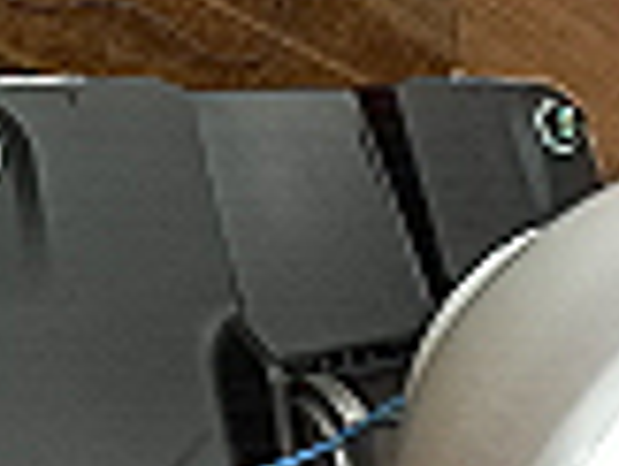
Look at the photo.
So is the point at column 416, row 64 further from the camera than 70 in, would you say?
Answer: no
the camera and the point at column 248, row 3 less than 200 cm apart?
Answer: yes
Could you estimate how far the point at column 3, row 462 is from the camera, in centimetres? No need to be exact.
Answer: Roughly 39 cm from the viewpoint.
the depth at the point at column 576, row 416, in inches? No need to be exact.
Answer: Approximately 4 in.
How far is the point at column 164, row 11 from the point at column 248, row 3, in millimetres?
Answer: roughly 114 mm
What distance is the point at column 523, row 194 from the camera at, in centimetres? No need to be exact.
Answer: 66 cm or so.
